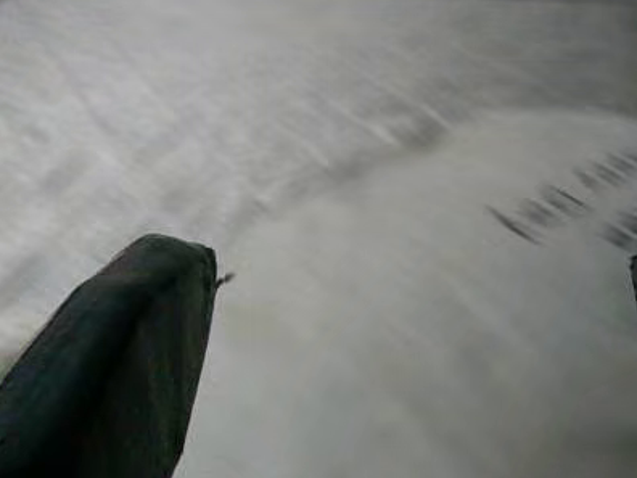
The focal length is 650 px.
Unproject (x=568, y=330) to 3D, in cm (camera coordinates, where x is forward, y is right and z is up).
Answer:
(28.8, 11.2, -4.1)

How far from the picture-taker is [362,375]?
26.8 cm

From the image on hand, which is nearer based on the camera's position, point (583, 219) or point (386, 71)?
point (583, 219)

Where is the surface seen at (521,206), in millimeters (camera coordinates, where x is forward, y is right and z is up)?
(354, 112, 18)

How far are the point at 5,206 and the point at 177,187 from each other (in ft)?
0.55

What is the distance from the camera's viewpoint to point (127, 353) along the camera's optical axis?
72 millimetres

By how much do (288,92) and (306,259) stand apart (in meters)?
0.58

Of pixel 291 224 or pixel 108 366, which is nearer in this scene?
pixel 108 366

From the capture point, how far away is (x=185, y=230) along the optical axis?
0.64m

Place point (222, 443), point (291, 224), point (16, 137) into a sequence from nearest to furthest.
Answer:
point (222, 443), point (291, 224), point (16, 137)

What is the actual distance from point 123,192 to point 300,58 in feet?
1.29

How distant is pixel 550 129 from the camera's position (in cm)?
45.6

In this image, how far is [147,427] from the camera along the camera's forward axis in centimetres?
7.9

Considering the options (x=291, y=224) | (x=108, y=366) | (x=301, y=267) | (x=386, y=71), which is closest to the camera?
(x=108, y=366)

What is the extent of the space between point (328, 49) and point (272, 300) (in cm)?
76.1

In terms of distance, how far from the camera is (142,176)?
723 millimetres

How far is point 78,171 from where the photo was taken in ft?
2.42

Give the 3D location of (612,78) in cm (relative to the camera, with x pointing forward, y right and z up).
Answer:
(88.0, 40.9, 22.5)

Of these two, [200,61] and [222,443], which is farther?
[200,61]

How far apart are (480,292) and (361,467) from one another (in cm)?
10.3

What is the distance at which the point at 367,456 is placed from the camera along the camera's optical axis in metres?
0.24

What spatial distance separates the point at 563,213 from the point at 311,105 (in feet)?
1.78

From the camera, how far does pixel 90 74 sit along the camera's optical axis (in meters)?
0.96
